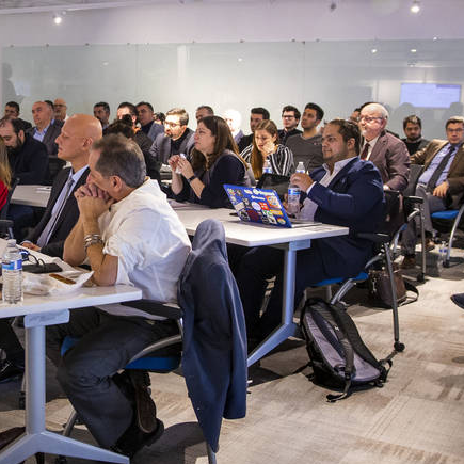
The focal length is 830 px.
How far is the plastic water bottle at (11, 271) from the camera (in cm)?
278.1
